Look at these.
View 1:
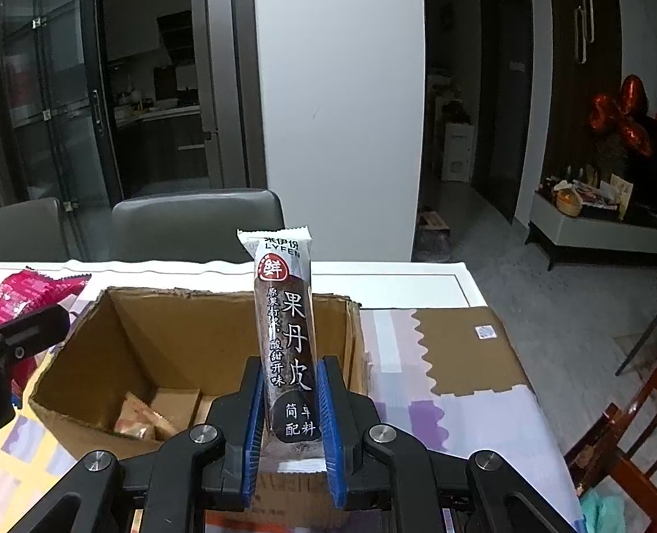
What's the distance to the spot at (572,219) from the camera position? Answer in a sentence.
The distance from the camera to the spot at (572,219) is 175.1 cm.
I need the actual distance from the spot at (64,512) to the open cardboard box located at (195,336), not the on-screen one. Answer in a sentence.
In the real scene, the spot at (64,512) and the open cardboard box located at (195,336) are separated by 27.9 cm, point to point.
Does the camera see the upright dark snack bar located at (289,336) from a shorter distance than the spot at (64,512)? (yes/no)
no
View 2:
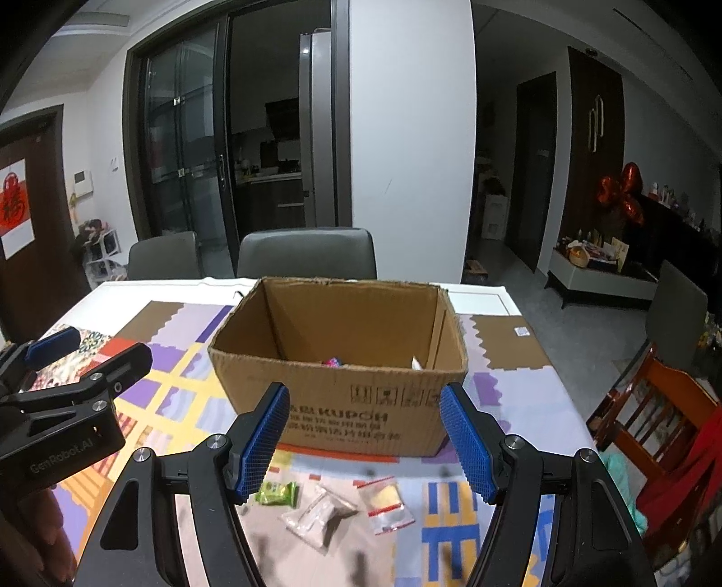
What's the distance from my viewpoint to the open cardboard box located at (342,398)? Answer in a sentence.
The open cardboard box located at (342,398) is at a depth of 23.1 cm.
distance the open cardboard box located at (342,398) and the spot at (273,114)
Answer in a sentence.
Going straight from the open cardboard box located at (342,398) to the spot at (273,114) covers 375.6 cm.
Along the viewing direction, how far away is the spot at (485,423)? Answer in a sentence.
From where the picture was taken, the spot at (485,423) is about 8.7 cm away.
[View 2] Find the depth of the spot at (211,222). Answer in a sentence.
The estimated depth of the spot at (211,222) from the camera is 153.0 cm.
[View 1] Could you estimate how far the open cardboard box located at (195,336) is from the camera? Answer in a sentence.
The scene depth at the open cardboard box located at (195,336) is 31.1 cm.
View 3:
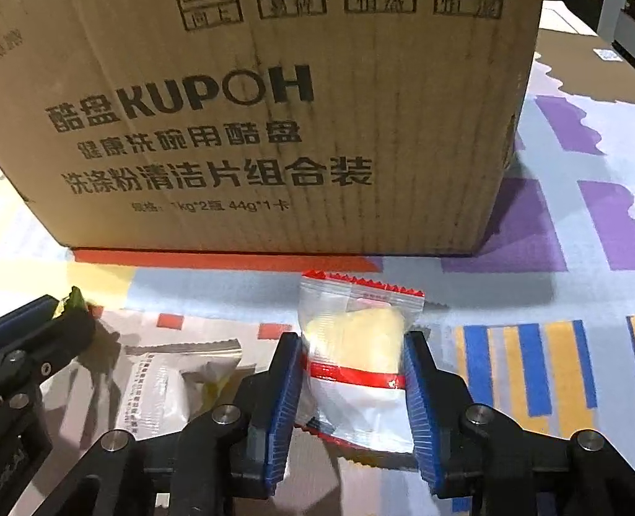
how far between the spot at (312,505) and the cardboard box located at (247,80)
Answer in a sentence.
A string stretched from the spot at (312,505) to the cardboard box located at (247,80) would measure 13.8 cm.
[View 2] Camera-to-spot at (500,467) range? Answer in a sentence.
The distance between the lens and the spot at (500,467) is 6.7 cm.
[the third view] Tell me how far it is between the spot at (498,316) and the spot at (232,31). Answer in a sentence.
Measured in 3D, the distance from the spot at (498,316) to the spot at (232,31) is 14.1 cm.
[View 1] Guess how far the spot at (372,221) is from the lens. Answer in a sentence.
The estimated depth of the spot at (372,221) from the camera is 142.3 cm.
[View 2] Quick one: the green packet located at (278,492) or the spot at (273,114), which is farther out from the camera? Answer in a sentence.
Checking the spot at (273,114) against the green packet located at (278,492), the farther from the camera turns out to be the spot at (273,114).
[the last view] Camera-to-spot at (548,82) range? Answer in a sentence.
As far as I can tell, the spot at (548,82) is 24.1 cm from the camera.
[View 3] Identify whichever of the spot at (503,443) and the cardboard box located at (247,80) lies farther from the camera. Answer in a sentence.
As for the spot at (503,443) and the cardboard box located at (247,80), the farther away is the cardboard box located at (247,80).
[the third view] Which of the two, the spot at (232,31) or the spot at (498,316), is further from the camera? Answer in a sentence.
Of the spot at (232,31) and the spot at (498,316), the one farther from the camera is the spot at (498,316).
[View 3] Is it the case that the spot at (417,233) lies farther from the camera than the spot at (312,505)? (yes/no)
yes
